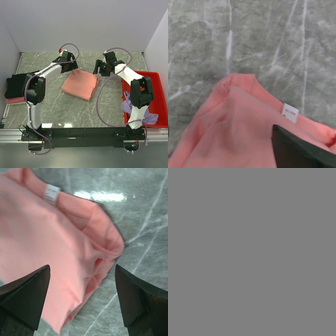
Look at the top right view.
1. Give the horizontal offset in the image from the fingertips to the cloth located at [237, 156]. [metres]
0.017 m to the right or so.
